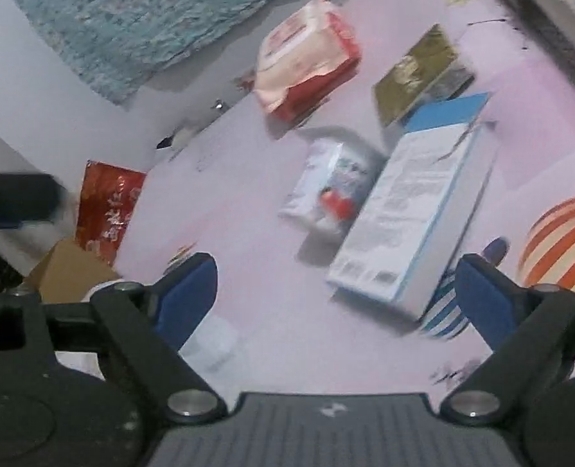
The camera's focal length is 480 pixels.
closest to lens, the spot at (x=342, y=415) or the spot at (x=166, y=31) = spot at (x=342, y=415)
distance from camera to the spot at (x=272, y=226) (mm) = 484
farthest of the spot at (x=124, y=311) and the spot at (x=381, y=374) = spot at (x=381, y=374)
the spot at (x=493, y=312) distance from lens (mm) = 100
the spot at (x=224, y=318) camera range (mm) = 452
the spot at (x=272, y=226) → the spot at (x=224, y=318) length (mm) = 105
